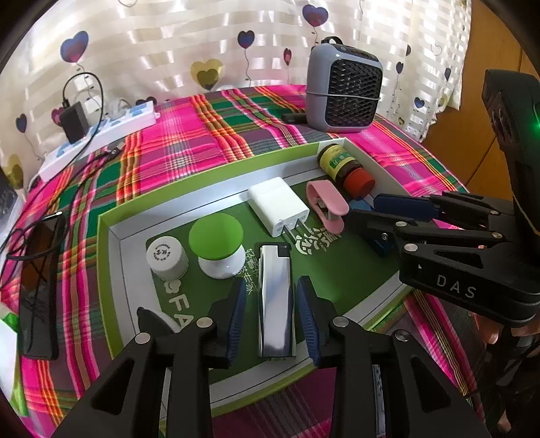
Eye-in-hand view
Q1. Which edge of the photo, left or right, is the red cap at column 359, row 183 farther from?
(A) left
(B) right
A1. A

Q2. For someone standing across from the camera and looking straight back at it, is the white cap at column 165, row 253 to the right or left of the red cap at column 359, row 183?
(A) left
(B) right
A2. B

Q3. If the grey fan heater tows the white cap at column 165, row 253 behind it, which way is the pair heading in the image, right or left?
(A) left
(B) right
A3. B

Q4. Seen from the camera, in which direction would pushing the pink clip sideways never bring it nearer to the green-topped white knob: left or right?
(A) left
(B) right
A4. B

Q5. In standard pixel coordinates, does the green-topped white knob have a smaller x-coordinate than the grey fan heater?
(A) no
(B) yes
A5. B

Q6. If pixels are streamed from the bottom row upward, does the silver lighter arrive after the white charger?
(A) no
(B) yes
A6. A

